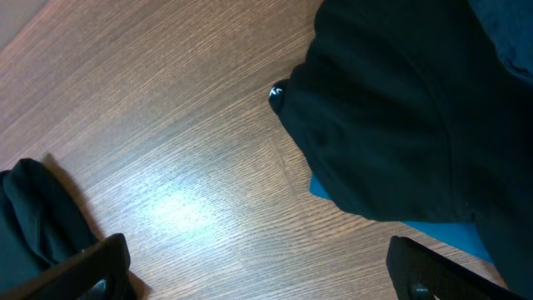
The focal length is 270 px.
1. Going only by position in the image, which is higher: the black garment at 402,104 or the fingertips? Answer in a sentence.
In the image, the black garment at 402,104 appears higher than the fingertips.
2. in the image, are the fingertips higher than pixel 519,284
Yes.
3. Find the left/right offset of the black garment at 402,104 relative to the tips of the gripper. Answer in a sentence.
Lining my fingers up with the black garment at 402,104 takes a sideways move of 3.8 inches to the right.
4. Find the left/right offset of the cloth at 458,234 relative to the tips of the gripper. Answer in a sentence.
Lining my fingers up with the cloth at 458,234 takes a sideways move of 5.5 inches to the right.
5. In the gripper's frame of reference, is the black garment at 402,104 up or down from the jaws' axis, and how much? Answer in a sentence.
To line the gripper up with the black garment at 402,104 in its own frame, it must move 0.8 inches up.
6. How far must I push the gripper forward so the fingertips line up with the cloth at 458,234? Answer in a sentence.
Counting only the direction the gripper points, the cloth at 458,234 is ahead of the jaw tips by 3.1 inches.
